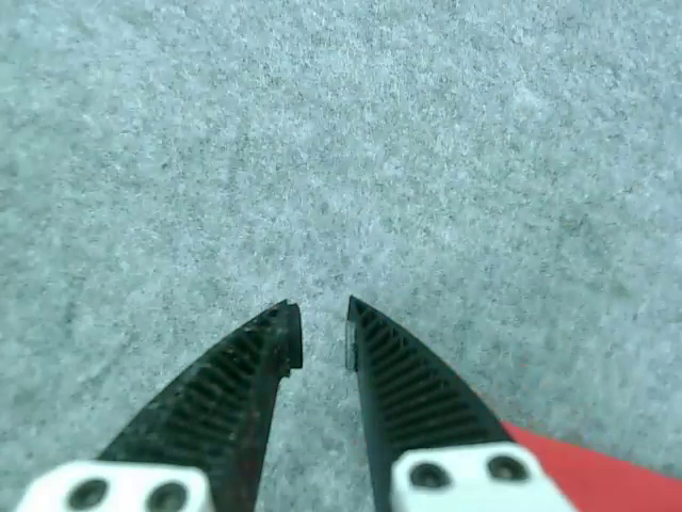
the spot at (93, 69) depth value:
17.3 centimeters.
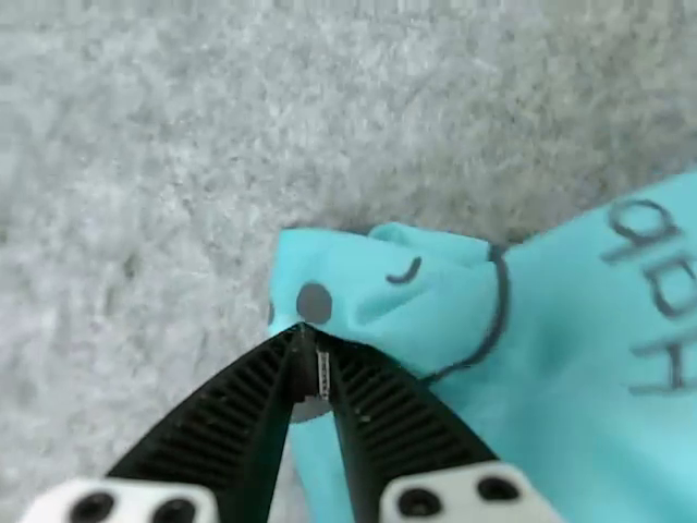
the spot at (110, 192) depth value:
13.4 centimeters.
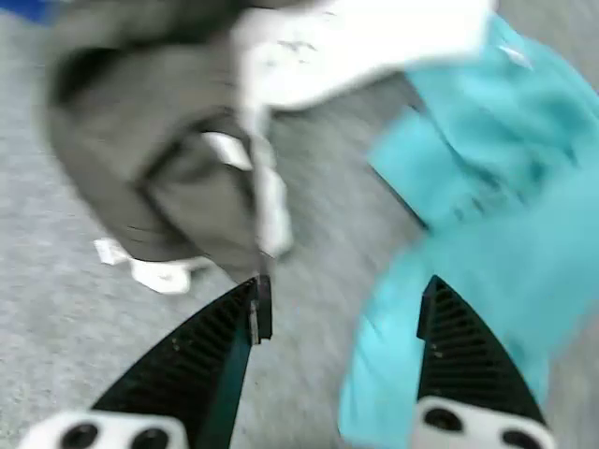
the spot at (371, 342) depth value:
25.7 centimeters.
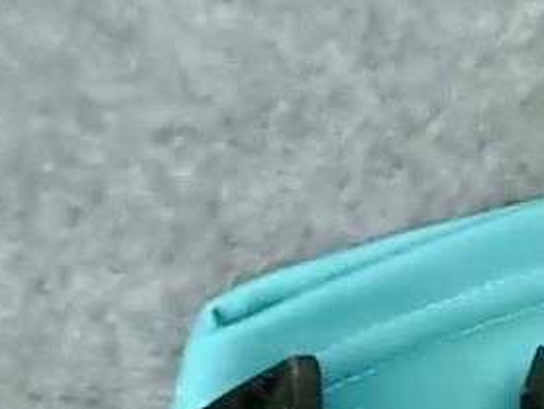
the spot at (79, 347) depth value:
13.5 centimeters.
